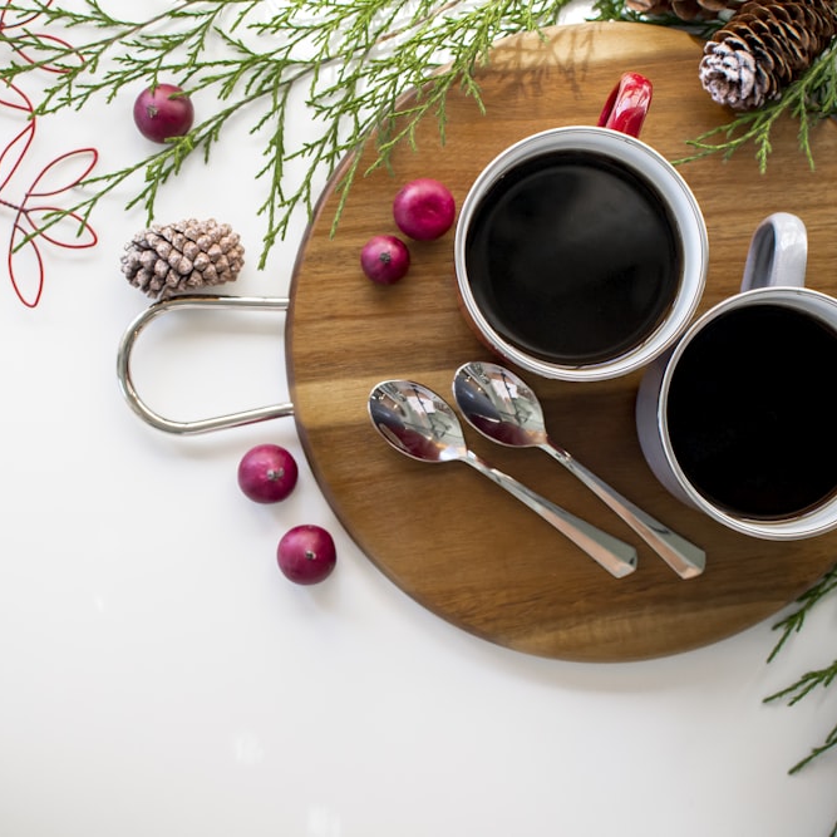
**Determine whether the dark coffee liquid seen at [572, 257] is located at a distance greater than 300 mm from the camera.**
yes

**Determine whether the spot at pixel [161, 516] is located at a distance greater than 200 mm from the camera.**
yes

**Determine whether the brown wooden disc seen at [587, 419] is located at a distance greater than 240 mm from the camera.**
yes

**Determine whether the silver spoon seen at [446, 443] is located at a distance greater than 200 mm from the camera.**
yes

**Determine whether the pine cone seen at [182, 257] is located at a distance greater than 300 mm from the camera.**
yes

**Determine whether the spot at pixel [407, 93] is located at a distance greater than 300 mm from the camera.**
yes

